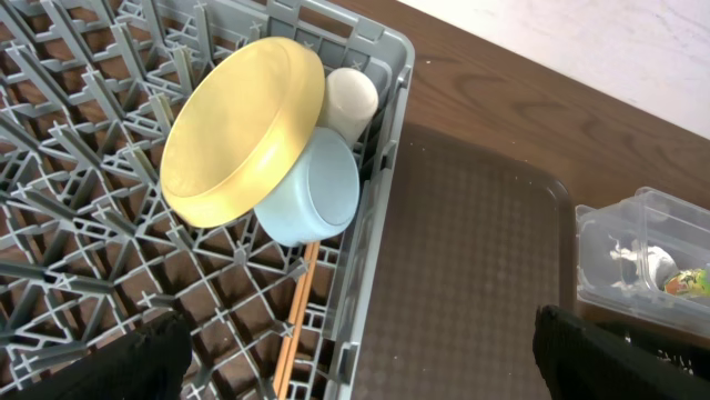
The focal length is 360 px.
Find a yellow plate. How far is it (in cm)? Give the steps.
Location: (245, 122)
Edge pixels: (178, 212), (305, 47)
Size in the image = sqrt((305 - 178)^2 + (212 - 47)^2) = 208 px
Physical size ≈ 16.3 cm
Distance from the camera = focal length * physical size / size in the image = 360 * 16.3 / 208 = 28.2 cm
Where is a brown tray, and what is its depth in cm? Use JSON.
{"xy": [477, 262], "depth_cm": 45.5}
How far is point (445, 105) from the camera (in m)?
0.52
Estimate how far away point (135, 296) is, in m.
0.33
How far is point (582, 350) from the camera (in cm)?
7.6
